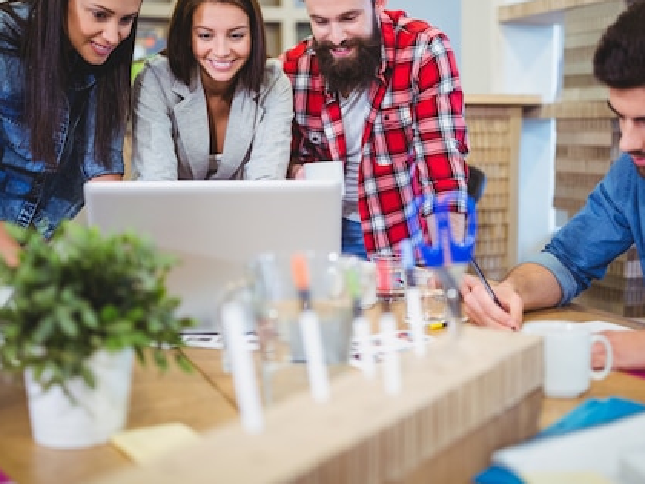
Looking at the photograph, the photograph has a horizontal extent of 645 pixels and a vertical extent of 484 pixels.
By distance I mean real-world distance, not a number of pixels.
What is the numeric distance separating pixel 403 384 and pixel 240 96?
1449 millimetres

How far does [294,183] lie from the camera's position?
4.38 ft

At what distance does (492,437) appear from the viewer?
884 millimetres

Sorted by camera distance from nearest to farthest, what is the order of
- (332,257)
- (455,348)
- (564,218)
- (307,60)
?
(455,348) < (332,257) < (307,60) < (564,218)

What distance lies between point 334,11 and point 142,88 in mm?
533

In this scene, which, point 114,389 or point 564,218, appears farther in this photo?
point 564,218

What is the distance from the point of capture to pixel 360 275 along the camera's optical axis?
3.73 ft

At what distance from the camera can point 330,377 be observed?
1.14 meters

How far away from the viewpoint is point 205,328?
1.46 m

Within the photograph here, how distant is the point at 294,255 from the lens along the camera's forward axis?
105 cm

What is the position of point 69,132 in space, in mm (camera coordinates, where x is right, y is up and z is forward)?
(-602, 260, 2062)

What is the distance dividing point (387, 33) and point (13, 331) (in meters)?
1.75

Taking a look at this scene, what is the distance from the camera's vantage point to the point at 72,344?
89 cm

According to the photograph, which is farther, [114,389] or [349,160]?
[349,160]

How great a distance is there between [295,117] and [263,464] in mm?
1868

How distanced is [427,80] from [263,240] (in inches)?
46.9

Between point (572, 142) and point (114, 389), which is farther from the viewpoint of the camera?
point (572, 142)

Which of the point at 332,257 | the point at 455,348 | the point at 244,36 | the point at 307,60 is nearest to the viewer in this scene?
the point at 455,348

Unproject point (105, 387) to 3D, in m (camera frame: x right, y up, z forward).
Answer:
(-0.24, -0.16, 0.96)

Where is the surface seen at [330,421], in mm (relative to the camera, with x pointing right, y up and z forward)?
(7, -148, 719)

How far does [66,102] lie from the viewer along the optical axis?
6.58ft

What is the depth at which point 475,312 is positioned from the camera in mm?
1461

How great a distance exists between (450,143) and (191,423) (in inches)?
59.5
